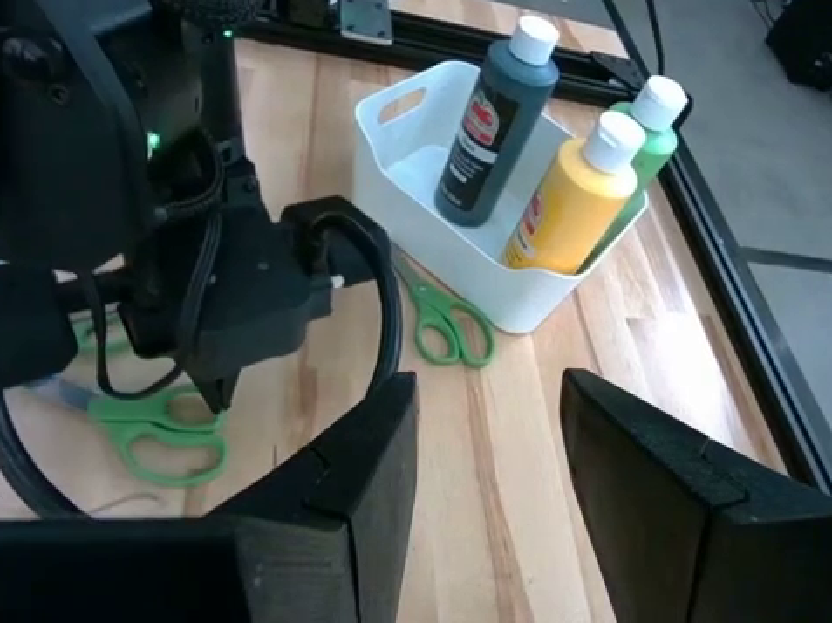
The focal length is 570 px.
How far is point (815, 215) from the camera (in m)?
2.37
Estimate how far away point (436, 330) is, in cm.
39.9
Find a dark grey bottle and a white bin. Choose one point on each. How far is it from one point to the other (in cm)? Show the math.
Dark grey bottle: pixel (517, 81), depth ≈ 35.7 cm
White bin: pixel (517, 297), depth ≈ 38.0 cm
Offset in the image plane ≈ 13.6 cm
Depth offset = 38.0 - 35.7 = 2.3 cm
Straight-line distance = √(offset in the image plane² + depth offset²) = √(13.6² + 2.3²) = 13.8 cm
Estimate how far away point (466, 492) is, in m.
0.34
